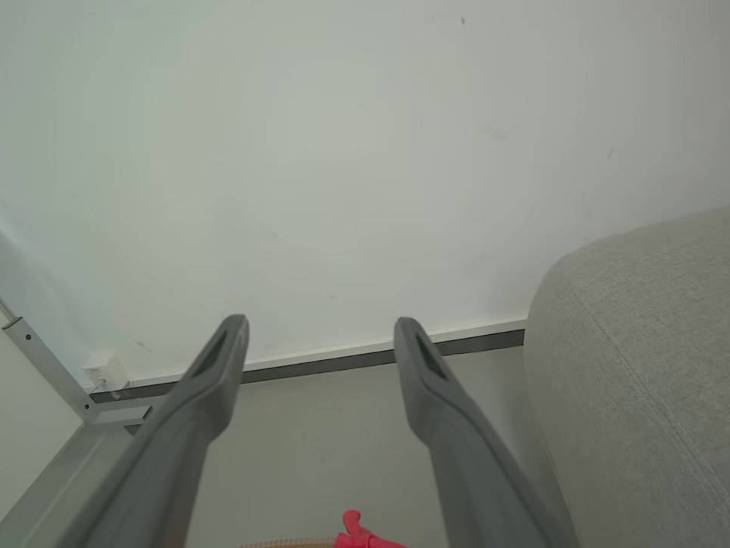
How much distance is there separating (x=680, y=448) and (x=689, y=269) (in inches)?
6.48

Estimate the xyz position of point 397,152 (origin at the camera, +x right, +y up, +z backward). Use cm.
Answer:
(5.0, 19.8, -63.5)

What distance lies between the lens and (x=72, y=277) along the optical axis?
2.667 feet

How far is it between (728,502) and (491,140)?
0.53m

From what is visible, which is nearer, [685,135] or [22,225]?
[685,135]

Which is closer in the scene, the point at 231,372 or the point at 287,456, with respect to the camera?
the point at 231,372

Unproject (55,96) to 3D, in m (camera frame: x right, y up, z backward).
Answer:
(-0.559, 0.324, -0.624)

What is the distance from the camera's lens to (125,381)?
93.8 cm

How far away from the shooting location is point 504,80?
57.7 centimetres

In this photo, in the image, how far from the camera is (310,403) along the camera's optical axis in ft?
2.64

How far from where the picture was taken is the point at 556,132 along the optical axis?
0.61 m

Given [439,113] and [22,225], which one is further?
[22,225]

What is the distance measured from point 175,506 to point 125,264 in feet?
2.91

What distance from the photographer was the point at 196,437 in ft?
0.23

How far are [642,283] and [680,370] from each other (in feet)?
0.33

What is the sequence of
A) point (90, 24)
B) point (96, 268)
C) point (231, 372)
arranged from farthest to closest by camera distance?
point (96, 268)
point (90, 24)
point (231, 372)

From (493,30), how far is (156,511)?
65.3 cm

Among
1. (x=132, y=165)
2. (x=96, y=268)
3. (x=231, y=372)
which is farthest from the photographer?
(x=96, y=268)

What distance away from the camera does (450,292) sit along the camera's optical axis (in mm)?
756

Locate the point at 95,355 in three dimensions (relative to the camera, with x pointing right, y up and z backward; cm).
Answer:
(-74.3, -22.0, -93.1)

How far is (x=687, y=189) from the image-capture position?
631 millimetres

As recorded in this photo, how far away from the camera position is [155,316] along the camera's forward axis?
0.85m

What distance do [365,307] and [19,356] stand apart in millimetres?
768
